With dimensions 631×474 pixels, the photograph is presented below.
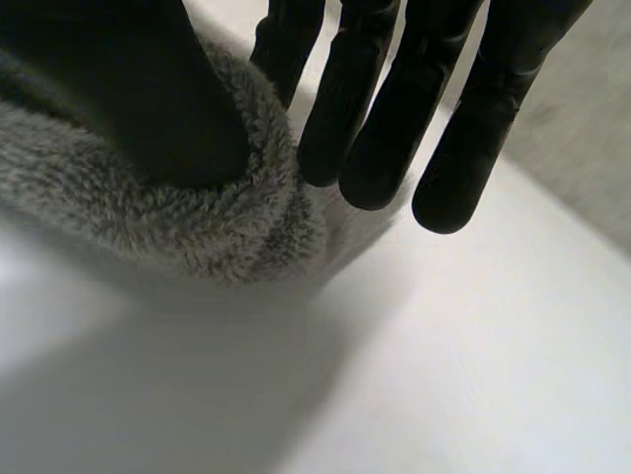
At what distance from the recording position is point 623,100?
1.837ft

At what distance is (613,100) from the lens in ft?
1.852

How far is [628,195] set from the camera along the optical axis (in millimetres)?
582

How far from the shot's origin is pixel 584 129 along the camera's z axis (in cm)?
58.8

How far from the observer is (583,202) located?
609 millimetres

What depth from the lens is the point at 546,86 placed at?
1.960 ft

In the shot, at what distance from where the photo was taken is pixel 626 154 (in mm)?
572

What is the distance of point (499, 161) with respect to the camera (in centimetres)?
58.4
